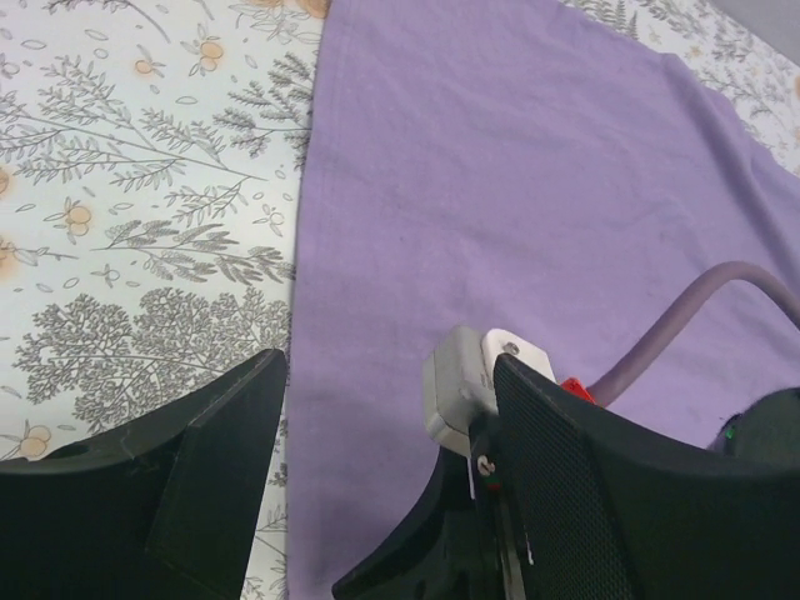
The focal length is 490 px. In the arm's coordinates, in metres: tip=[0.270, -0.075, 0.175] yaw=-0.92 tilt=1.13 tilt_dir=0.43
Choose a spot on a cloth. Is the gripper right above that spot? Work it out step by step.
Cloth: at (529, 174)
Going straight down, the gripper lands at: (274, 384)
Offset right in the image ~ 0.190 m
Offset up in the image ~ 0.170 m
Image right, in the arm's axes = (cos(yaw), sin(yaw)) = (cos(-0.92), sin(-0.92)) = (0.606, -0.796)
Image up, in the arm's axes = (-sin(yaw), cos(yaw)) = (0.796, 0.606)
Move = offset right * image right + offset up * image up = 0.190 * (0.606, -0.796) + 0.170 * (0.796, 0.606) = (0.250, -0.048) m
New position = tip + move = (0.270, -0.075) + (0.250, -0.048) = (0.520, -0.123) m
Distance to move = sqrt(0.250**2 + (-0.048)**2) = 0.255 m
Lined up (within 0.02 m)? 0.255 >= 0.02, so no
